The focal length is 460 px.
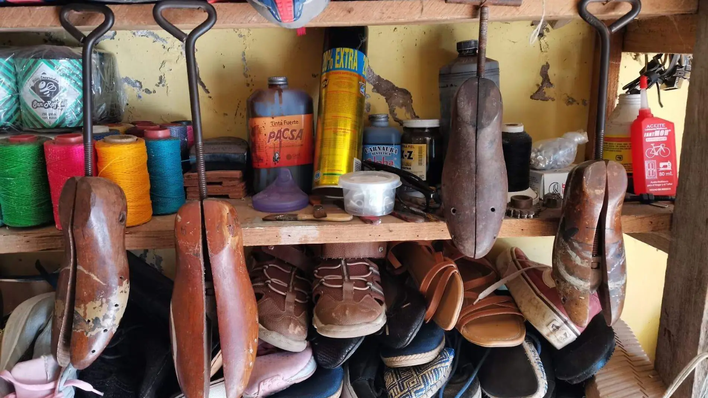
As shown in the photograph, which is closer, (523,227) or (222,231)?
(222,231)

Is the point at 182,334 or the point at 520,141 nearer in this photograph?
the point at 182,334

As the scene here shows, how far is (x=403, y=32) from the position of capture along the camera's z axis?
0.88 meters

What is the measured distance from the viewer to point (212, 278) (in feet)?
1.74

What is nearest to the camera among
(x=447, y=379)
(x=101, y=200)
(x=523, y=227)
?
(x=101, y=200)

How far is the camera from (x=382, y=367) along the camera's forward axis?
0.81m

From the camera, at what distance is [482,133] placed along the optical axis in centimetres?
53

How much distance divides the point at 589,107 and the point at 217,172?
74 centimetres

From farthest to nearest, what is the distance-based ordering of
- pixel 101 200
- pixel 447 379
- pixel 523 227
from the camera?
pixel 447 379, pixel 523 227, pixel 101 200

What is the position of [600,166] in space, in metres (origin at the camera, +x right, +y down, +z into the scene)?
(0.30, -0.04, 0.56)

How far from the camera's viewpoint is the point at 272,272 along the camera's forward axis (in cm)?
80

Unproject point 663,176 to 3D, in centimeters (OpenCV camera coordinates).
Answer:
(48, -3, 70)

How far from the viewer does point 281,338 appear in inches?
27.9

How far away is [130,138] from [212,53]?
318 mm

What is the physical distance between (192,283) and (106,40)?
1.90ft

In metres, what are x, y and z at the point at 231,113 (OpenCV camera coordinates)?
(-0.24, -0.17, 0.90)

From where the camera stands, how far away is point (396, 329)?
0.73 meters

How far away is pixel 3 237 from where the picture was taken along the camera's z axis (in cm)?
62

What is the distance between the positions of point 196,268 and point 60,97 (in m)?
0.40

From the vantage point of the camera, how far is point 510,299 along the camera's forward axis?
0.80 meters

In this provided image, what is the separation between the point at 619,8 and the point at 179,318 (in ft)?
2.20

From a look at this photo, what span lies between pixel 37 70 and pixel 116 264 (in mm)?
365
